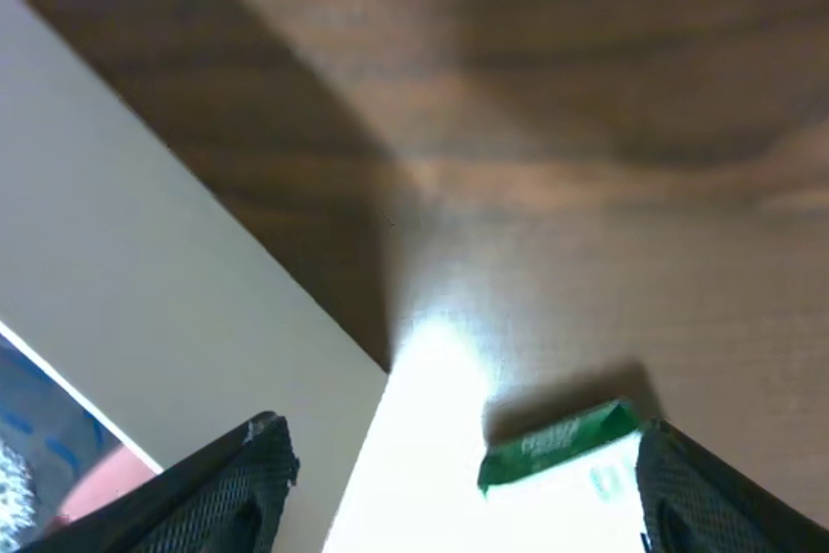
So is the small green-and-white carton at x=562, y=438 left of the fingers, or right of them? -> For the small green-and-white carton at x=562, y=438, it's right.
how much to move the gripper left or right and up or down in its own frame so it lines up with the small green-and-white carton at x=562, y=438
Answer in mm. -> Move the gripper 35mm to the right and 47mm down.
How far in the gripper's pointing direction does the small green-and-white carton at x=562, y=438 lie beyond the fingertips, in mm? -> Estimated 56mm.
